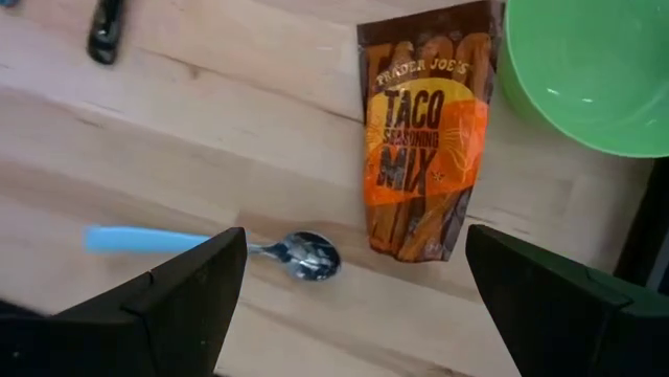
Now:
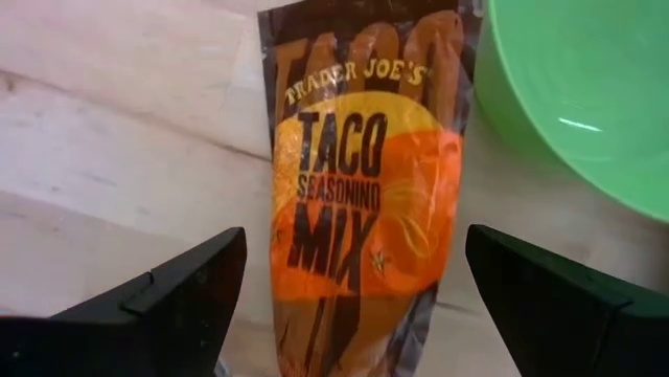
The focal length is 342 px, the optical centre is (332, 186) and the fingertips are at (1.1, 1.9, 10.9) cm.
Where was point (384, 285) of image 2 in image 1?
[440, 189]
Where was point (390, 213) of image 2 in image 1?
[444, 148]
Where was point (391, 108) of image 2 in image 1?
[447, 87]
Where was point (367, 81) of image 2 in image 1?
[432, 71]
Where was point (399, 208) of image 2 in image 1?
[450, 144]
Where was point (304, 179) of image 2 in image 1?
[388, 132]
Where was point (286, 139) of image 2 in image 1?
[376, 107]
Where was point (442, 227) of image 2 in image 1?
[475, 156]
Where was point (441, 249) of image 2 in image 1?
[474, 169]
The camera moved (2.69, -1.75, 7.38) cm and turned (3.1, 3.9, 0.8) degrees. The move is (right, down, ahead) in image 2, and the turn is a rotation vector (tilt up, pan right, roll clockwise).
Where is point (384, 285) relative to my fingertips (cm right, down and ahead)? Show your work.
In image 1: (440, 189)
Lens distortion: small
Without the rotation = (440, 189) rotated by (-3.1, -3.9, -0.8) degrees = (415, 206)
Shift in y = 206 − 285 = -79 px
Pixels from centre = 206 − 186 = 20 px
Depth = (focal length × move down − pixels from centre × move ahead) / shift = (342 × (-1.75) − 20 × 7.38) / (-79) = (-598.5 − 147.6) / (-79) = -746.1 / (-79) = 9.4 cm
Right of the camera = (x − centre x) × depth / focal length = (384 − 332) × 9.4 / 342 = 1.4 cm
Down from the camera = (y − centre y) × depth / focal length = (285 − 186) × 9.4 / 342 = 2.7 cm
Offset = (right, down, depth) − fingertips = (1.4, 2.7, 9.4) − (1.1, 1.9, 10.9) = (0.3, 0.8, -1.5) cm
Is that point where the fingertips would close? yes
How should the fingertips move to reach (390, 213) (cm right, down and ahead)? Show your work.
In image 1: (444, 148)
Lens distortion: small
Without the rotation = (444, 148) rotated by (-3.1, -3.9, -0.8) degrees = (418, 166)
Shift in y = 166 − 213 = -47 px
Pixels from centre = 166 − 186 = -20 px
Depth = (focal length × move down − pixels from centre × move ahead) / shift = (342 × (-1.75) − (-20) × 7.38) / (-47) = (-598.5 − (-147.6)) / (-47) = -450.9 / (-47) = 9.6 cm
Right of the camera = (x − centre x) × depth / focal length = (390 − 332) × 9.6 / 342 = 1.6 cm
Down from the camera = (y − centre y) × depth / focal length = (213 − 186) × 9.6 / 342 = 0.8 cm
Offset = (right, down, depth) − fingertips = (1.6, 0.8, 9.6) − (1.1, 1.9, 10.9) = (0.5, -1.1, -1.3) cm
Is that point where the fingertips would close? maybe
